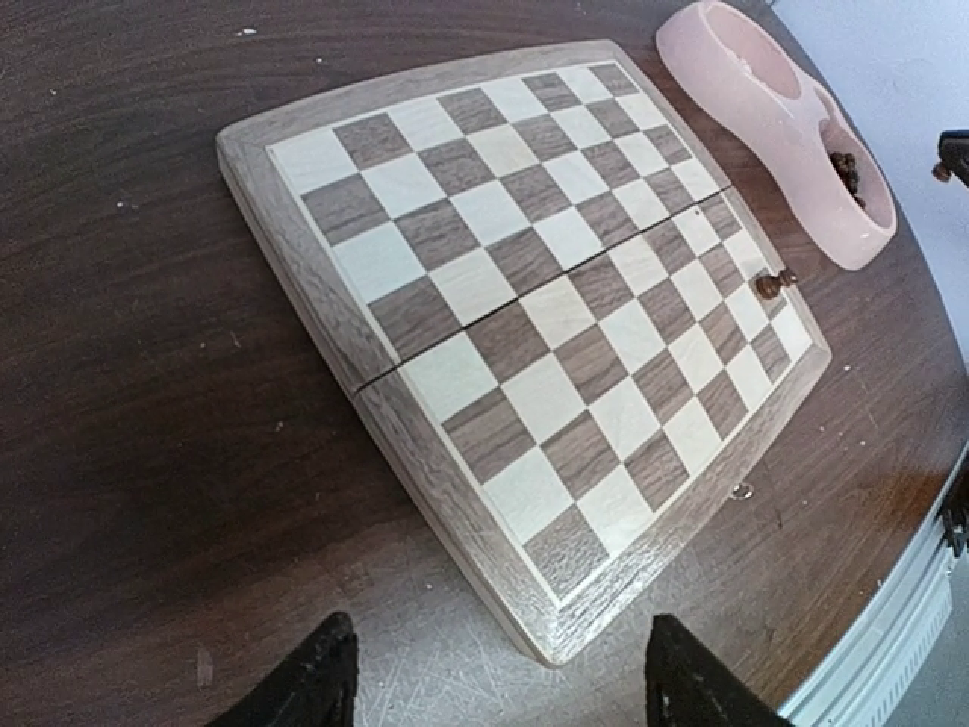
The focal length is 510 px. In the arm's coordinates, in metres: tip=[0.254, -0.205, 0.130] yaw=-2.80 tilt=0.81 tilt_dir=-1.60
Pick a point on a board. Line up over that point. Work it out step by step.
Board: pixel (517, 258)
Spot straight below the gripper: (402, 587)
Offset right in the image: about 0.041 m
Offset up in the image: about 0.147 m
Image right, in the arm's axes = (cos(yaw), sin(yaw)) = (cos(-2.80), sin(-2.80)) = (-0.942, -0.335)
Image up, in the arm's axes = (-sin(yaw), cos(yaw)) = (0.335, -0.942)
Move = offset right * image right + offset up * image up = 0.041 * (-0.942, -0.335) + 0.147 * (0.335, -0.942) = (0.011, -0.152) m
Target = tip + move = (0.254, -0.205) + (0.011, -0.152) = (0.265, -0.357) m
Length of the move = sqrt(0.011^2 + (-0.152)^2) = 0.152 m
Lined up before the move (within 0.02 m)? 0.152 >= 0.02, so no
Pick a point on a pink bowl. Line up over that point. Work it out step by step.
Pink bowl: pixel (718, 53)
Spot straight below the gripper: (402, 587)
Offset right in the image: about 0.216 m
Offset up in the image: about 0.386 m
Image right, in the arm's axes = (cos(yaw), sin(yaw)) = (cos(-2.80), sin(-2.80)) = (-0.942, -0.335)
Image up, in the arm's axes = (-sin(yaw), cos(yaw)) = (0.335, -0.942)
Move = offset right * image right + offset up * image up = 0.216 * (-0.942, -0.335) + 0.386 * (0.335, -0.942) = (-0.074, -0.436) m
Target = tip + move = (0.254, -0.205) + (-0.074, -0.436) = (0.180, -0.641) m
Length of the move = sqrt((-0.074)^2 + (-0.436)^2) = 0.442 m
Lined up before the move (within 0.02 m)? 0.442 >= 0.02, so no
